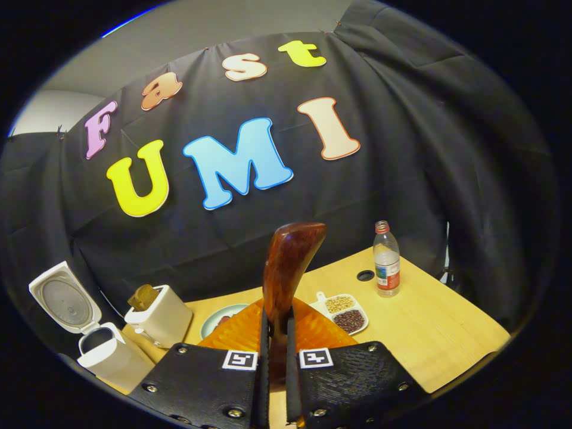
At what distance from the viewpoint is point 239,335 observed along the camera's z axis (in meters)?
0.081

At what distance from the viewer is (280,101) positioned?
627 mm

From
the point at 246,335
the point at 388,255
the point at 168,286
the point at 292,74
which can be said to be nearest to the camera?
the point at 246,335

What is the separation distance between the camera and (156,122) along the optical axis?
0.577 meters

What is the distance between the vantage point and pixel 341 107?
0.649 metres

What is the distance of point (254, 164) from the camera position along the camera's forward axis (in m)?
0.659

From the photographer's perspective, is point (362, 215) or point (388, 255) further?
point (362, 215)

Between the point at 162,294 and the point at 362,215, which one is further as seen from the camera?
the point at 362,215

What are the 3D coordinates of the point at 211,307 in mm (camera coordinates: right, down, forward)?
(-265, 381, 575)

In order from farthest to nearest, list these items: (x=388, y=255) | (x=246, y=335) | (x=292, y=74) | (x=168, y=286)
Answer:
(x=292, y=74) > (x=168, y=286) > (x=388, y=255) > (x=246, y=335)

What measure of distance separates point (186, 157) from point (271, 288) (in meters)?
0.704

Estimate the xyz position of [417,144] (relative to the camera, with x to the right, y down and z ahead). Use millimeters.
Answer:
(514, -309, 566)

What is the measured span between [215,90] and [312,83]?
0.404 m

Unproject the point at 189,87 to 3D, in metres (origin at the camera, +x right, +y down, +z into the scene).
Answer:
(-0.403, -0.629, 0.567)

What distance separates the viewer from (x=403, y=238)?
70.4cm

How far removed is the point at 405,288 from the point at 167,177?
894 mm

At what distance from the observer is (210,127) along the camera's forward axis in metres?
0.617

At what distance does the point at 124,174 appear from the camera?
580 mm

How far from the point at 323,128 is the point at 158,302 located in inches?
34.45

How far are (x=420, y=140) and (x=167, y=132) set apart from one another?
990 mm

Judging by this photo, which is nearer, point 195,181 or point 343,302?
point 343,302

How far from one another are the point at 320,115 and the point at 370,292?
0.709 metres

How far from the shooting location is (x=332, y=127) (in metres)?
0.660
